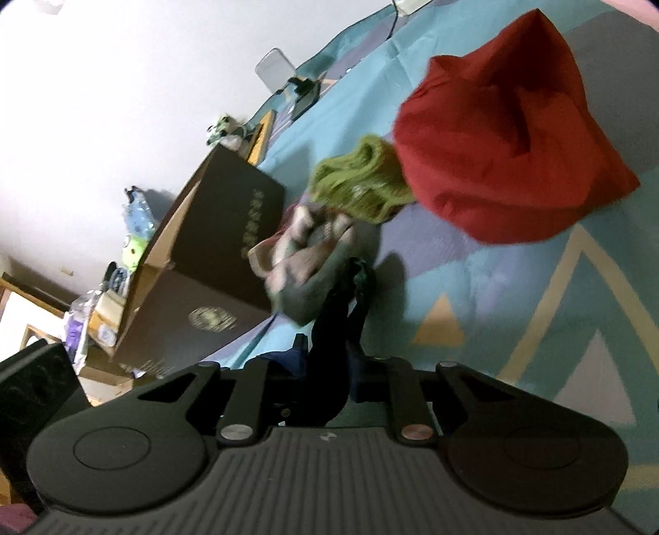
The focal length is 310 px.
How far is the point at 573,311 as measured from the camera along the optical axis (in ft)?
0.344

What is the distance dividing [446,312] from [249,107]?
706 millimetres

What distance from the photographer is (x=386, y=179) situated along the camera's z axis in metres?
0.172

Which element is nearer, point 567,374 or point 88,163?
point 567,374

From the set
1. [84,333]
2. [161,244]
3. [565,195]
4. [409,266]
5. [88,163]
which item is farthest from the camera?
[84,333]

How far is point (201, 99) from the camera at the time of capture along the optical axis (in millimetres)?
632

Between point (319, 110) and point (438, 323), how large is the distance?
39.5 centimetres

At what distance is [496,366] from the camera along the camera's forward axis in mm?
124

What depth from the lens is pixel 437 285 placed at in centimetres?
16.9

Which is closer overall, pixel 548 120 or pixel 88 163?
pixel 548 120

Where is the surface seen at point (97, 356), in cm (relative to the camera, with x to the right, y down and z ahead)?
(-95.9, 36.0, 95.6)

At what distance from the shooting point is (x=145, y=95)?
59.6 centimetres

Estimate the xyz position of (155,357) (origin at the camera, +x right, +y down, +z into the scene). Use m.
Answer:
(-0.242, 0.122, 0.362)

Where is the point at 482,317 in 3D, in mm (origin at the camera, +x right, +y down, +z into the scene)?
(76, 25, 140)

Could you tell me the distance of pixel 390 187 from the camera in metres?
0.181

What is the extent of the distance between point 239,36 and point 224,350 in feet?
2.044

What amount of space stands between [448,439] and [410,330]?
120mm

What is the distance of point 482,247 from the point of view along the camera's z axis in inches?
6.16

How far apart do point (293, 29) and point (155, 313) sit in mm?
596

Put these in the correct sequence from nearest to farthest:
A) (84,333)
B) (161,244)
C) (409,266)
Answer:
1. (409,266)
2. (161,244)
3. (84,333)

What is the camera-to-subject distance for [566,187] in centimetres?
9.4

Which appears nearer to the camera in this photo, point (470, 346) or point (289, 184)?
point (470, 346)

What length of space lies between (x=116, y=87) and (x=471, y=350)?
919mm
